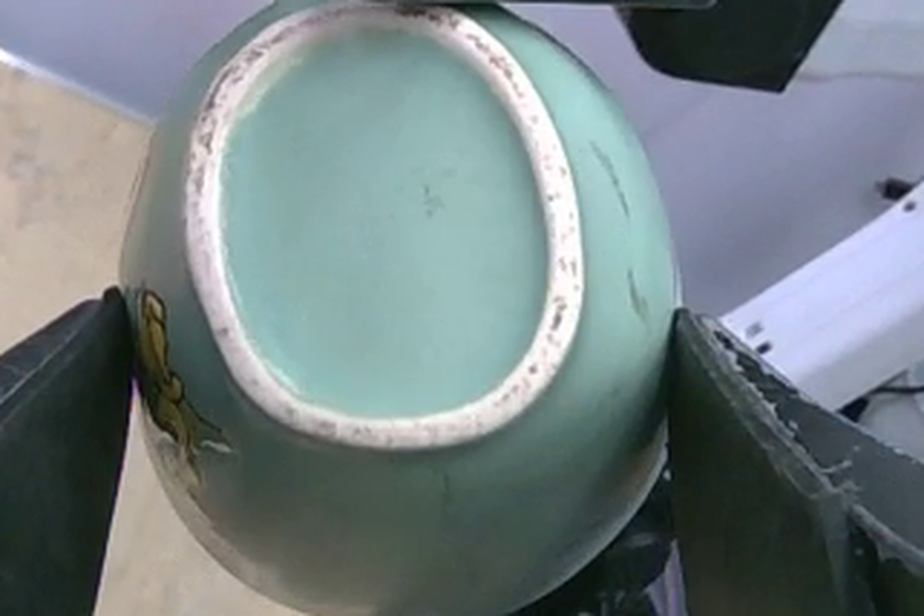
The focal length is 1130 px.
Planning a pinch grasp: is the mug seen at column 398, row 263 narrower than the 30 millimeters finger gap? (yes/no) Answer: no
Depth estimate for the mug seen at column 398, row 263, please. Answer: 0.114 meters
